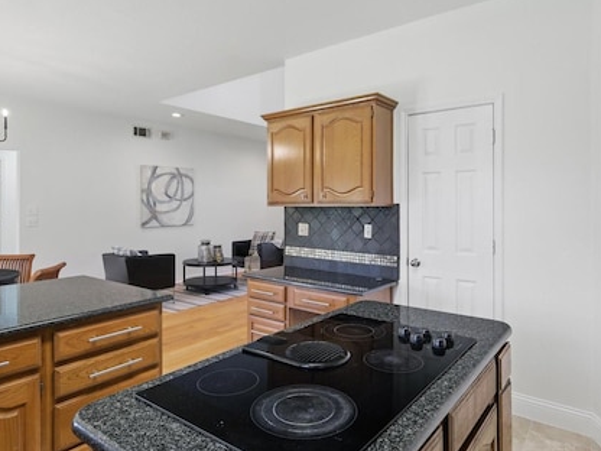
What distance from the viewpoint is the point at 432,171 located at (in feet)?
9.80

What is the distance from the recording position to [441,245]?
2.96 meters

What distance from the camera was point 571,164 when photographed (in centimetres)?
246

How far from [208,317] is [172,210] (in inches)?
110

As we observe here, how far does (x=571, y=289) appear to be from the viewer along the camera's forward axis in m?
2.50

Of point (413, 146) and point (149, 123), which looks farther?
point (149, 123)

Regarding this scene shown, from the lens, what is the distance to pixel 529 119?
2.59 meters

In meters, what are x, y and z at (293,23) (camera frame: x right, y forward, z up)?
(-0.05, 3.08, 1.55)

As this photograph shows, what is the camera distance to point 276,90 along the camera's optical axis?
6094 mm

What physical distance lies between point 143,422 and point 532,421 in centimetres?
265

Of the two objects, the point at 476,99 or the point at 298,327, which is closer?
the point at 298,327

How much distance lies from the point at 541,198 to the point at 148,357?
2475mm

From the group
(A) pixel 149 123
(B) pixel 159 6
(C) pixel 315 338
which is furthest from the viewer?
(A) pixel 149 123

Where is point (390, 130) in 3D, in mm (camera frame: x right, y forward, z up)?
(698, 3123, 733)

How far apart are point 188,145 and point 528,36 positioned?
607cm

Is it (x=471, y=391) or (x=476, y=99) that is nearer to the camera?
(x=471, y=391)

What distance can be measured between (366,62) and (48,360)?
2917 millimetres

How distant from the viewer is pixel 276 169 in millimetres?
3477

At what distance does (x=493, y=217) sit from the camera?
274 cm

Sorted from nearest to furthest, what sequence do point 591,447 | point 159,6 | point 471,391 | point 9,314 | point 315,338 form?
point 471,391
point 315,338
point 9,314
point 591,447
point 159,6

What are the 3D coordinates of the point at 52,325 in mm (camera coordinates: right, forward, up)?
(-1013, 1729, -407)

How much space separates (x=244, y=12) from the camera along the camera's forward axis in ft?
9.58

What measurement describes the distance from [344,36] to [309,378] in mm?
2947
